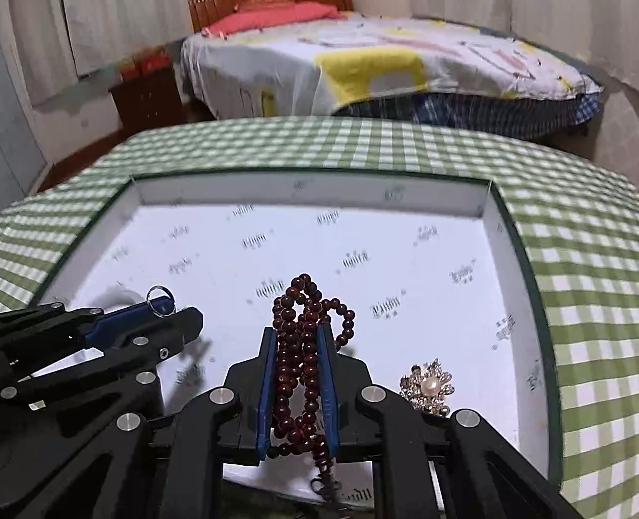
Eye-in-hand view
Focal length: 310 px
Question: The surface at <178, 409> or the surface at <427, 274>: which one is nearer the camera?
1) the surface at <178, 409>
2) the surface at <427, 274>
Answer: 1

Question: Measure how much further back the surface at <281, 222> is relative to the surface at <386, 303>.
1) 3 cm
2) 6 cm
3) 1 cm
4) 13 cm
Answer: 2

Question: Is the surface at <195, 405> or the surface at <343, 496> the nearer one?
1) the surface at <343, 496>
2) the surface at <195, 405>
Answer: 2

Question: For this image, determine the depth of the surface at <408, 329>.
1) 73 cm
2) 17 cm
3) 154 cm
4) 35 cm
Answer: 2

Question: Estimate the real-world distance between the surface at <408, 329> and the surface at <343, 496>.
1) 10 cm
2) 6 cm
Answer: 1

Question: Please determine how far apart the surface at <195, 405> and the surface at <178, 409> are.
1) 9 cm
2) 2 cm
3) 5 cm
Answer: 1

